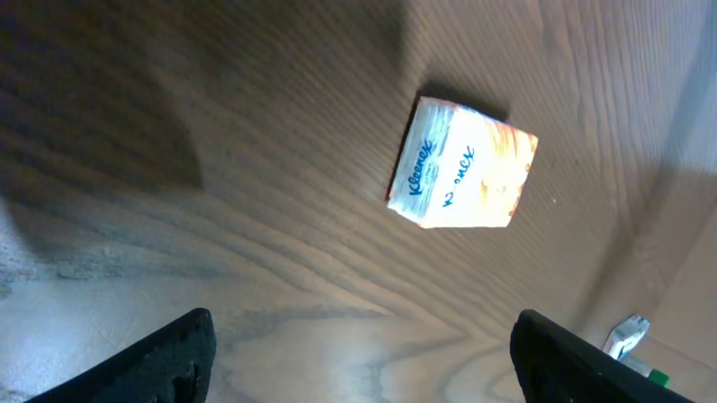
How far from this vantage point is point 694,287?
2.654ft

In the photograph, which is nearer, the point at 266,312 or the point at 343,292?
the point at 266,312

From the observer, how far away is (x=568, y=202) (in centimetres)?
31.0

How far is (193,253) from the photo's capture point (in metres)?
0.13

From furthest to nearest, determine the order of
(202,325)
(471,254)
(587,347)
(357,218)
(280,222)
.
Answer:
(471,254) → (357,218) → (280,222) → (202,325) → (587,347)

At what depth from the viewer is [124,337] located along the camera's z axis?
0.407ft

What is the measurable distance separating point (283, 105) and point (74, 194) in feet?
0.22

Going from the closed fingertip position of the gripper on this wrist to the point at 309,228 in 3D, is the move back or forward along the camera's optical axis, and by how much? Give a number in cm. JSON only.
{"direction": "forward", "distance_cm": 6.0}

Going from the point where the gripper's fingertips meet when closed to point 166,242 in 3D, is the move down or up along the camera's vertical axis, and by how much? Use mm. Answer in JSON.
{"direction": "up", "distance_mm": 20}

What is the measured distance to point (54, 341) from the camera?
0.366 ft

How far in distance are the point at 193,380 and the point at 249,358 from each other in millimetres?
77

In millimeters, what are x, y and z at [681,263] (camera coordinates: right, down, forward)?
(729, 141, 818)

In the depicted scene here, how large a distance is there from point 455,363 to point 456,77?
22.0 cm

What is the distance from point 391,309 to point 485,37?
154 mm

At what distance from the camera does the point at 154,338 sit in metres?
0.08

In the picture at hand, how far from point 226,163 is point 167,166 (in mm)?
18

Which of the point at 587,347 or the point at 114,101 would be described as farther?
the point at 114,101

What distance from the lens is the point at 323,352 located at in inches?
7.40

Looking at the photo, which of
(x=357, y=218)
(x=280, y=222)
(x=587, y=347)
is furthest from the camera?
(x=357, y=218)

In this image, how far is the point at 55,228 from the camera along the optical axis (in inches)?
3.99

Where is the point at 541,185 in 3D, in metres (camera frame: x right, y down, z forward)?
(0.134, -0.012, 0.269)

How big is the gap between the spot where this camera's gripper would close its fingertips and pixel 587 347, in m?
0.05

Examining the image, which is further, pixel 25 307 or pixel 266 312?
pixel 266 312

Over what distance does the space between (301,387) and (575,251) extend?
1.005 ft

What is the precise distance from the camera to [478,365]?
31.7 centimetres

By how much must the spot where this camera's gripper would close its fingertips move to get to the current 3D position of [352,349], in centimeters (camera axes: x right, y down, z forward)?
(-0.4, 4.9, 10.7)

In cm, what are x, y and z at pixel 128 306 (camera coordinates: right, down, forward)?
(-7.8, 3.5, 12.1)
